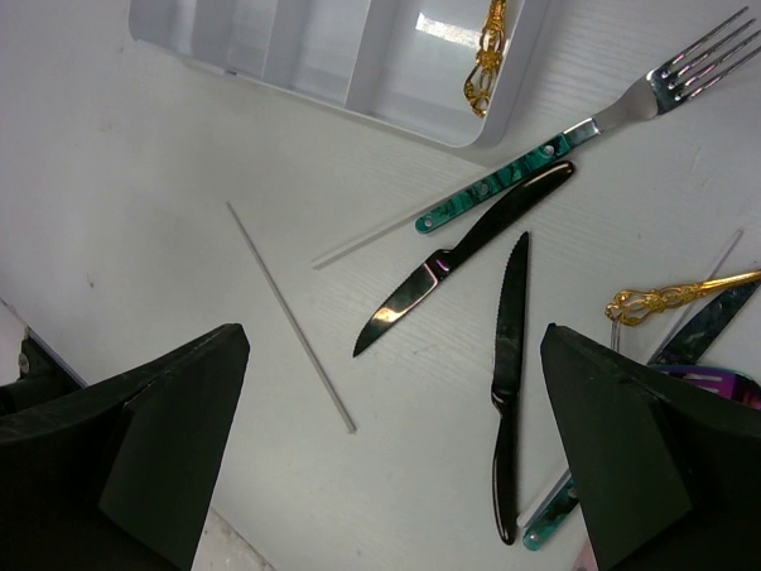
Q1. A rope from the camera is just long enough to reach the teal-handled fork at (674, 84). Would it reach the white stick at (292, 321) too?
A1. no

Q2. Compared with the white stick at (292, 321), does the dark knife at (548, 180) have more room between it and the photo's bottom edge?
A2. yes

Q3. Which word wrongly describes where the white stick at (292, 321) is relative to the teal-handled fork at (674, 84), left or right?
A3. right

Q4. If a line-scan sensor read this frame column by column starting from the right edge, which would it capture first, the dark knife at (548, 180) or the white stick at (292, 321)?
A4. the dark knife

Q5. Scanning the photo from top to bottom, which of the teal-handled fork at (674, 84) or the dark knife at (548, 180) would you reach last?
A5. the dark knife

Q6. If you rotated this photo by 180 degrees, would the white stick at (292, 321) be the lower of the two, compared with the teal-handled fork at (674, 84)?
A6. no

